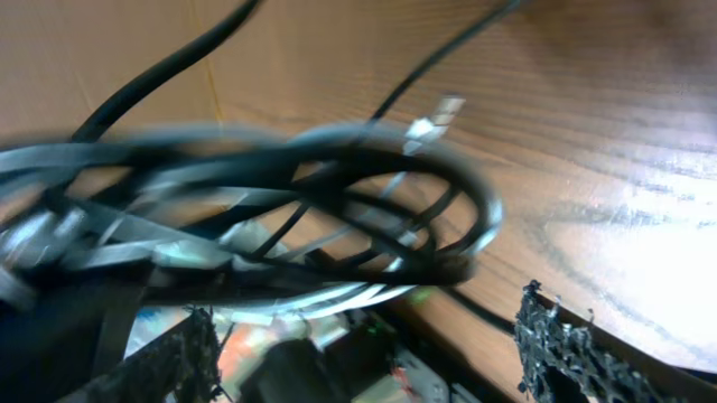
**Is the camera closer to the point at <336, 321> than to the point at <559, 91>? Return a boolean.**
False

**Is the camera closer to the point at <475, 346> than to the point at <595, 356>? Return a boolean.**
False

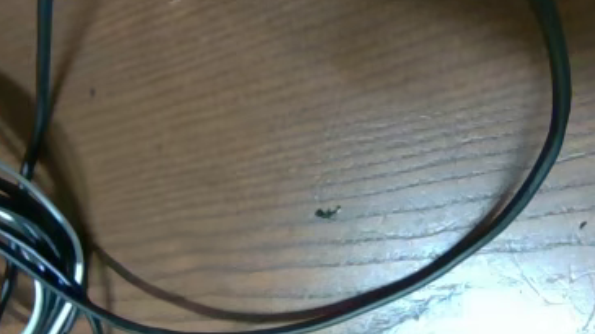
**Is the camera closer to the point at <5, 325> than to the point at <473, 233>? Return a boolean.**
False

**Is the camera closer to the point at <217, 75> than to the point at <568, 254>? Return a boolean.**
False

